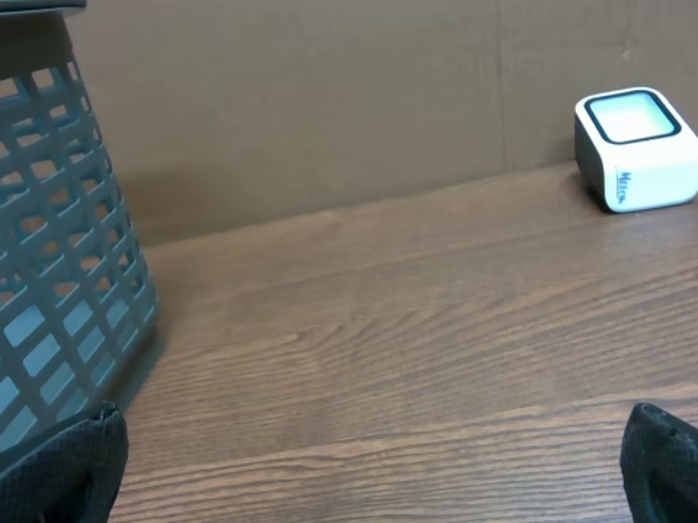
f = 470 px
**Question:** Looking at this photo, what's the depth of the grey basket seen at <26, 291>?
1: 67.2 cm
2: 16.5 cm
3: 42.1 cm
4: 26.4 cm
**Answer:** 4

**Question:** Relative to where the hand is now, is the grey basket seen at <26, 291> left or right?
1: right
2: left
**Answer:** 2

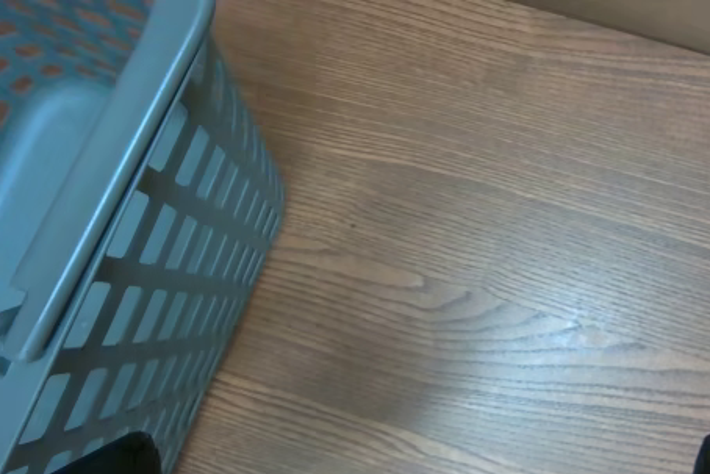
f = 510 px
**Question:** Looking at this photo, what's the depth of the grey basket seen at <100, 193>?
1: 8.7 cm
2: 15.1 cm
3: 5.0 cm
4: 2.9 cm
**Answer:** 2

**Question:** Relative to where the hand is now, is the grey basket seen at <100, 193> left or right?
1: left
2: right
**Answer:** 1

